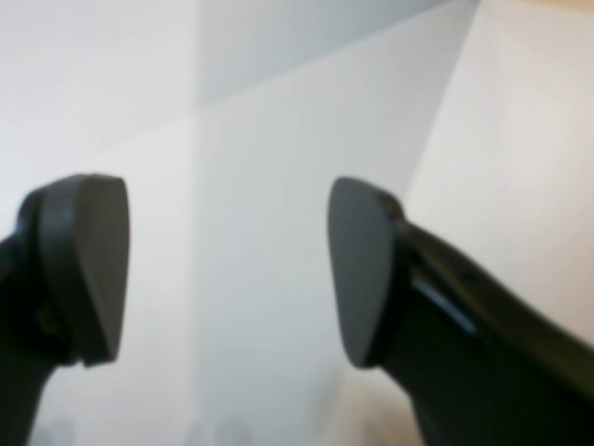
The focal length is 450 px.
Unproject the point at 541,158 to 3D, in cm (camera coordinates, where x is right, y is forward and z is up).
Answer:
(13.4, 27.5, 3.5)

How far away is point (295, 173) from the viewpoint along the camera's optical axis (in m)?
0.237

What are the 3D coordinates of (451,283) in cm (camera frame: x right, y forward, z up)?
(2.5, 7.7, -1.0)

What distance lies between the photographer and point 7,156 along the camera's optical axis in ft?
0.670

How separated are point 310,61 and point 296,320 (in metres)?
0.147

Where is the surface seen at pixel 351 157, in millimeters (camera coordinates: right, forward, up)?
(28, 248, 34)

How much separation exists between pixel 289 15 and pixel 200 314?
0.182 meters

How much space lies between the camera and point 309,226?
22.9 cm

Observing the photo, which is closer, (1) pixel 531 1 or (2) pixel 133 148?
(2) pixel 133 148

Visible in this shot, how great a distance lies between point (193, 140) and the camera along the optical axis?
0.755ft

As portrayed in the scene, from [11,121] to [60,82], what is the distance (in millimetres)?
33

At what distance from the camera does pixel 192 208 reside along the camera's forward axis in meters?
0.218

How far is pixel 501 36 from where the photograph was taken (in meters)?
0.300

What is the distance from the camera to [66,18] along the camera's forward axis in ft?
0.778

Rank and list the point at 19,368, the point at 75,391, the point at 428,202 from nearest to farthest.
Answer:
the point at 19,368 < the point at 75,391 < the point at 428,202

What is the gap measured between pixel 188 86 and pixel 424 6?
15.8 centimetres

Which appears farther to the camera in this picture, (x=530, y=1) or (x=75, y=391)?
(x=530, y=1)

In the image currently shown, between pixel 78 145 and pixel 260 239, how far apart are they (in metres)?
0.104

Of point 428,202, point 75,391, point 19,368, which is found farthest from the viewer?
point 428,202

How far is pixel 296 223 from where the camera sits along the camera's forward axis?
0.228m

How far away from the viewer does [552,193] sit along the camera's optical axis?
0.882 feet

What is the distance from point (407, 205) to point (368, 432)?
0.374 feet
